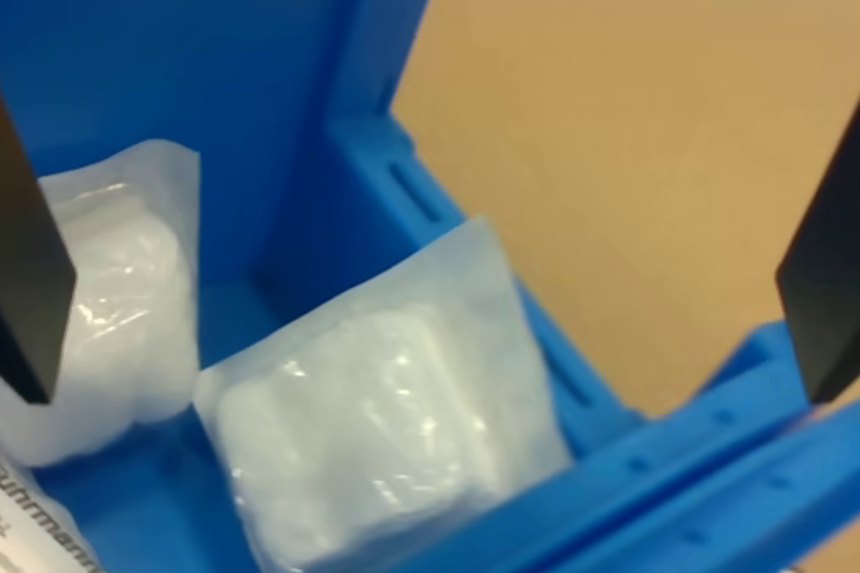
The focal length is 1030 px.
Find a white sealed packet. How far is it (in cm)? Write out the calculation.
Pixel: (373, 429)
Opposite edges: (235, 501), (534, 335)
Apparent span = √((534 − 235)² + (501 − 335)²) = 342 px
True span ≈ 7.7 cm
Distance = focal length × true span ÷ apparent span = 1030 × 7.7 ÷ 342 = 23.2 cm
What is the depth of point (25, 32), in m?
0.195
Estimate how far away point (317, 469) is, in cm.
22.9
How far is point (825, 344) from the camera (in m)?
0.108
